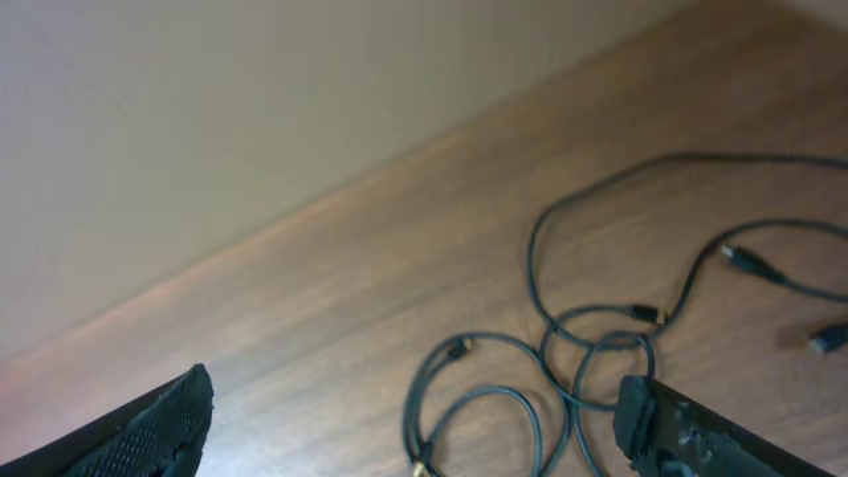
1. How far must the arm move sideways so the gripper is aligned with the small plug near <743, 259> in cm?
right 29.3
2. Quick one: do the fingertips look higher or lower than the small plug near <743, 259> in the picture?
lower
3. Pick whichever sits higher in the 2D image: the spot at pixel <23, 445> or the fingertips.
the fingertips
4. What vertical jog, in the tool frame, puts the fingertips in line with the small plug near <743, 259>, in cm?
down 10.7
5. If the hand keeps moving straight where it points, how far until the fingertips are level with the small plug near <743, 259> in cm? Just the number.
27.4
